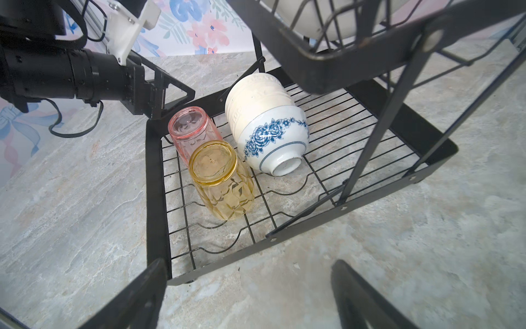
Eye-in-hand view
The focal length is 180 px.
Query: Which way should the gripper move sideways to back away from the pink tumbler, left or right, from the camera's view?
Result: right
Query: If the left side of the image is trimmed away right up to the gripper, is the pink tumbler removed?
Result: yes
